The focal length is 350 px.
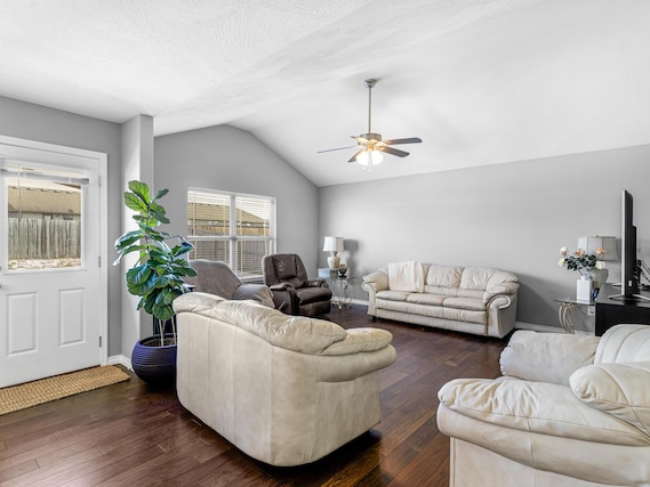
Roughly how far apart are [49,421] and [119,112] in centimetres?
274

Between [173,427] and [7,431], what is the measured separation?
1.13 metres

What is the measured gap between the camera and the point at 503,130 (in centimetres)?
475

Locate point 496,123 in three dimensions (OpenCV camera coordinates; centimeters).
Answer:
(227, -159, 464)

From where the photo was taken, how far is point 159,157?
16.1 feet

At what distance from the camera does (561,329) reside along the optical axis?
5.01 meters

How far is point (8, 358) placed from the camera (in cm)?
308

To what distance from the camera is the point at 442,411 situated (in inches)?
51.1

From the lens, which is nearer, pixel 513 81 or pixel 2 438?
pixel 2 438

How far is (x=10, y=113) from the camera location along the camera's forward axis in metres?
3.08

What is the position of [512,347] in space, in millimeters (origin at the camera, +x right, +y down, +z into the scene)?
(1162, 644, 2176)

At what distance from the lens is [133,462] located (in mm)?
2085

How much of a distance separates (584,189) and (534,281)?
1.42 m

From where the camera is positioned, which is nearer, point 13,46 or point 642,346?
point 642,346

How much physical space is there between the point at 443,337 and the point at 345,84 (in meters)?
3.62

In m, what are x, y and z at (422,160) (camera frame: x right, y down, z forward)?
(1.63, -1.40, 5.86)

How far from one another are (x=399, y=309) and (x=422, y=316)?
0.38 m

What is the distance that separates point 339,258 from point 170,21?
5.41 m

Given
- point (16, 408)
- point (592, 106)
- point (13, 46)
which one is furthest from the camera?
point (592, 106)

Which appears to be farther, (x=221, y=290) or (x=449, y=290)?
(x=449, y=290)

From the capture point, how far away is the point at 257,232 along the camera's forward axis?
21.6ft

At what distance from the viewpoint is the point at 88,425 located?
251 cm

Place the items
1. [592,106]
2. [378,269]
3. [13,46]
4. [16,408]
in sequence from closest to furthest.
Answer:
[13,46]
[16,408]
[592,106]
[378,269]
